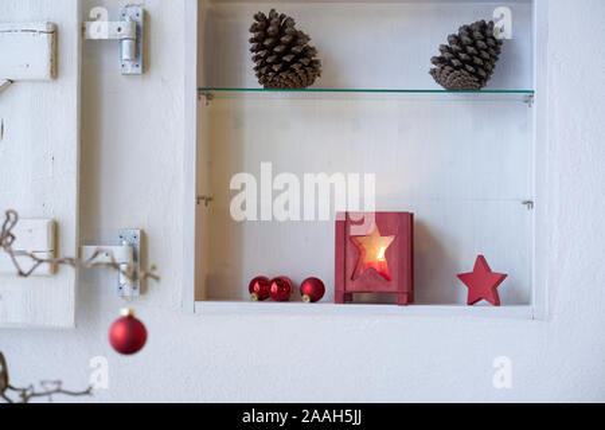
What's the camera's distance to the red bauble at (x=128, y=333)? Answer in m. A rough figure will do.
Somewhere near 0.96 metres.
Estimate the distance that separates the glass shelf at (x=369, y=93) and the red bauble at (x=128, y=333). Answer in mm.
It's about 529 millimetres.
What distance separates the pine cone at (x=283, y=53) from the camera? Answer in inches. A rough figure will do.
Roughly 50 inches from the viewpoint.
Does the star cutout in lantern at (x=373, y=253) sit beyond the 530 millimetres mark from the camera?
Yes.
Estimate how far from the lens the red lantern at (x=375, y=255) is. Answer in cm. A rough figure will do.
Its depth is about 129 centimetres.
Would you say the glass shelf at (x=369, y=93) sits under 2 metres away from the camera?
Yes.
